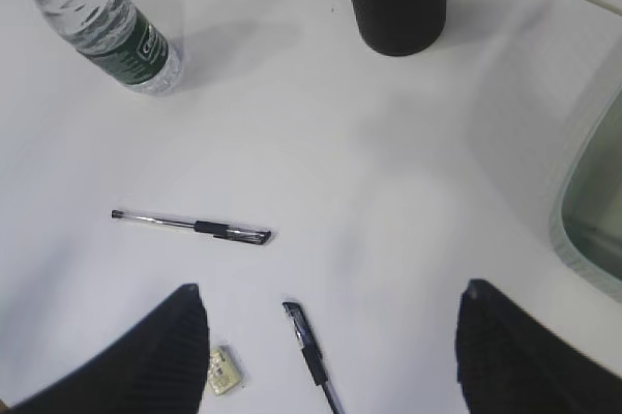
[request] Sweeping your eyes across the image from left to right, which do you reach first, the eraser at (x=221, y=368) or the pen at (x=316, y=364)?
[reply] The eraser
[request] If the eraser at (x=221, y=368) and the pen at (x=316, y=364) were packed in a box in reverse order from how the photo shows them, which side would the eraser at (x=221, y=368) be on, right or left?
[reply] Right
